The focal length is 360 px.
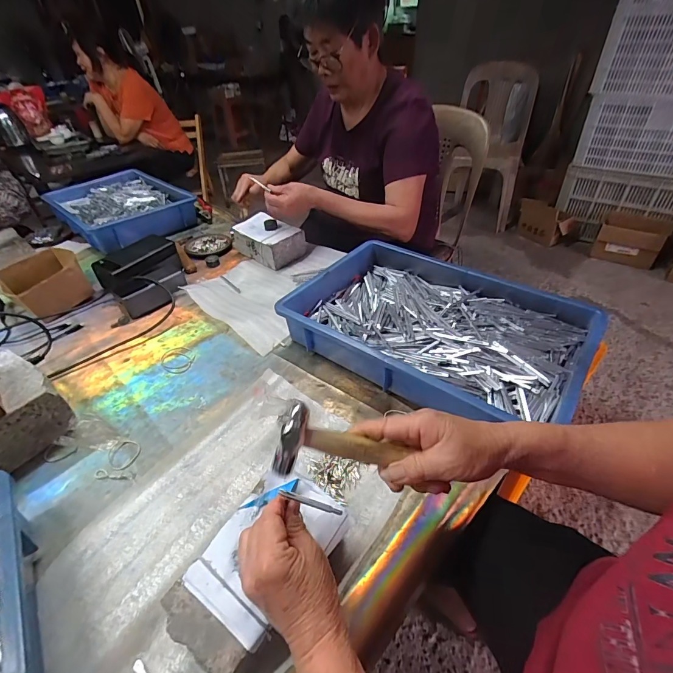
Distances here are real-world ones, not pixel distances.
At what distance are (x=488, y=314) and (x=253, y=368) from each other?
0.383 m

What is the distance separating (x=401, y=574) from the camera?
1.274 feet

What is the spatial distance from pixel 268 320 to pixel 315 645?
0.478 meters

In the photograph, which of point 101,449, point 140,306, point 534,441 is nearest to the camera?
point 534,441

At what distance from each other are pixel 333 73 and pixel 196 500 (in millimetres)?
813

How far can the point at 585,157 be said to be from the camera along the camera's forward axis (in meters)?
1.504

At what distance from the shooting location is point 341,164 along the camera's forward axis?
0.934 m

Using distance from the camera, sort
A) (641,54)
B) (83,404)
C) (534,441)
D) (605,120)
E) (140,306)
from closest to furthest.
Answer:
1. (534,441)
2. (83,404)
3. (140,306)
4. (641,54)
5. (605,120)

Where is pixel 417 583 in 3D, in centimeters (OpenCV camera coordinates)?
(8.8, 26.9, 39.7)

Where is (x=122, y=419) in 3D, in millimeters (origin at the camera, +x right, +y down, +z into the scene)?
(-300, 116, 511)

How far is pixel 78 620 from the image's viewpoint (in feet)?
1.083

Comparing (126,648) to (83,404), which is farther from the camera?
(83,404)

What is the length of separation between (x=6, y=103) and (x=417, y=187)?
6.620 ft

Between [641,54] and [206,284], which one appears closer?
[206,284]

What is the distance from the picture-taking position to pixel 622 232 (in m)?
1.479

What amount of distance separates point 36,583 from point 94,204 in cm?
100.3

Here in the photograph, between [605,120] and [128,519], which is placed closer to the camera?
[128,519]

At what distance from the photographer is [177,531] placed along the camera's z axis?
38.7 centimetres

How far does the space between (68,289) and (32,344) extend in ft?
0.389

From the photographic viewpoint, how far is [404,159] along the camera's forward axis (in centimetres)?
83.9

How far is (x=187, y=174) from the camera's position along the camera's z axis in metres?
2.078

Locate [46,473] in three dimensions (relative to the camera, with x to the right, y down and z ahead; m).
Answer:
(-0.360, 0.170, 0.453)

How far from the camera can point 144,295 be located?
26.96 inches
